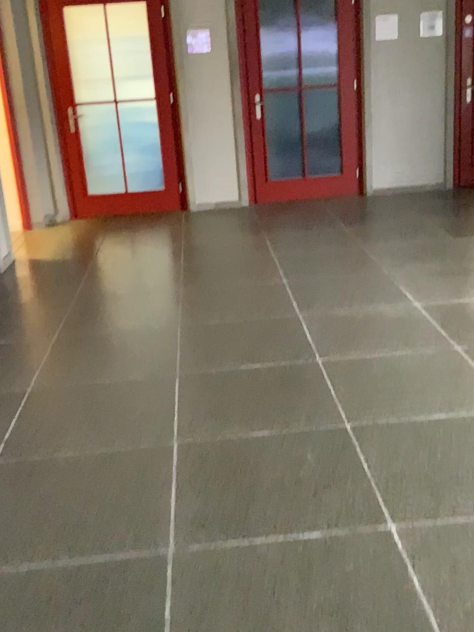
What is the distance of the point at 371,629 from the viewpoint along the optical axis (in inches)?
78.1

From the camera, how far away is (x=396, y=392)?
10.8 feet

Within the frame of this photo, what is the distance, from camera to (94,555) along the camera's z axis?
2.36 metres

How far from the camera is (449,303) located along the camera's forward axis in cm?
432

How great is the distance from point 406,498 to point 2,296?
3356mm

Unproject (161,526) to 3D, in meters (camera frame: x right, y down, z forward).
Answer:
(-0.24, 0.67, 2.48)

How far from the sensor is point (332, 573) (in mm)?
2194

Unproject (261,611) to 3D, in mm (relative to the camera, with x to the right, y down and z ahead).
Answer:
(66, 787, 2065)

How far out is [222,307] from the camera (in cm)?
450

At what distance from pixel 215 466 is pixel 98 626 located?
841mm

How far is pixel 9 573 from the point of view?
2.30 metres

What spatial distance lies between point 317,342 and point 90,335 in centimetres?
127

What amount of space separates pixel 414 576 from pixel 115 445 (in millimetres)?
1315

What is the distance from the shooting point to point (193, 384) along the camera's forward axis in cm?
349

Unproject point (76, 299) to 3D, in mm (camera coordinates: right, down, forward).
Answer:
(-1021, -106, 4848)

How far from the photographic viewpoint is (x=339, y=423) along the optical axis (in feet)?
10.0
